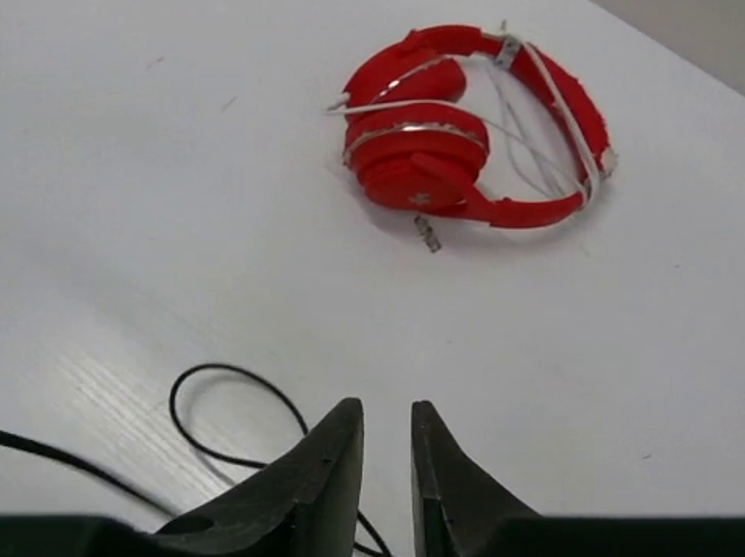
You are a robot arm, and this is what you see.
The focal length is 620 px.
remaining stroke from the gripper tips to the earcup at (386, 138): 24.7 centimeters
